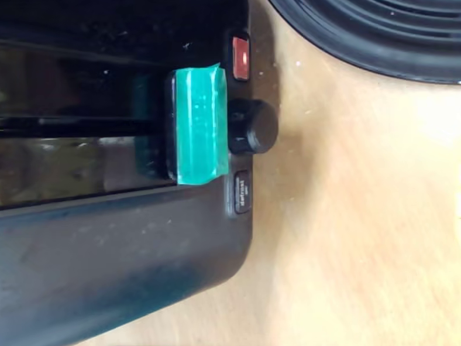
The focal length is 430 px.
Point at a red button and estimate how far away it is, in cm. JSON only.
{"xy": [240, 43], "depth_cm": 30.0}
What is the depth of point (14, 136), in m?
0.186
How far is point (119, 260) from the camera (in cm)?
23.5
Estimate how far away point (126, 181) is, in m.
0.233
